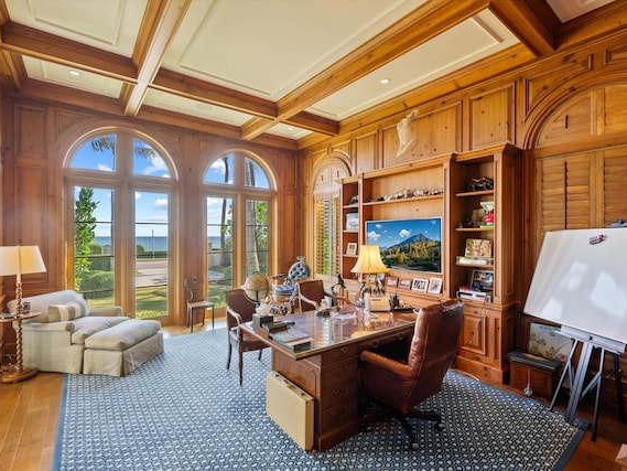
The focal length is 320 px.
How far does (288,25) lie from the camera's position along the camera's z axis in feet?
9.68

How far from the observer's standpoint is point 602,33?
2906mm

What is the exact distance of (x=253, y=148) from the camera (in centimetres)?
611

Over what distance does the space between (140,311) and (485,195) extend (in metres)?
5.28

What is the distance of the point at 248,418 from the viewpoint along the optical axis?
2.64 meters

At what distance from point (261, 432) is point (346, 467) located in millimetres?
703

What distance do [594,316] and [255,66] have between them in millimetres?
3954

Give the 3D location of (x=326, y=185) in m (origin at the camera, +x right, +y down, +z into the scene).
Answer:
(0.24, -0.94, 6.04)

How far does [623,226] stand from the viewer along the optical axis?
2773mm

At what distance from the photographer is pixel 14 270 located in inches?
120

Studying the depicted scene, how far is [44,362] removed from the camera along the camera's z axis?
11.3ft

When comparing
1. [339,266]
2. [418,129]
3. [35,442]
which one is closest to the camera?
[35,442]

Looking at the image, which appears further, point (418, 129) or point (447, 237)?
point (418, 129)

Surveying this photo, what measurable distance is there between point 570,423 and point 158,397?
357cm

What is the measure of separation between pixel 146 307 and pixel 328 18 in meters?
4.80

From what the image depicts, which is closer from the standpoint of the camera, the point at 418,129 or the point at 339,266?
the point at 418,129

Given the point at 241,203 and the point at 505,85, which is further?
the point at 241,203

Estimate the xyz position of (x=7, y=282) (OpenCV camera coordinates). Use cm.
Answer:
(-383, 59, 387)

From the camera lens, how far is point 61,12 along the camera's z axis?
2741 millimetres

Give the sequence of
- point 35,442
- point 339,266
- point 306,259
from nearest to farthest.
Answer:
point 35,442 < point 339,266 < point 306,259

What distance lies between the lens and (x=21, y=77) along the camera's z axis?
381cm

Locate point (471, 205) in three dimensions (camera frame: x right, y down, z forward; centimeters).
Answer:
(194, -37, 398)

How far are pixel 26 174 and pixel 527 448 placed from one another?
6.09 metres
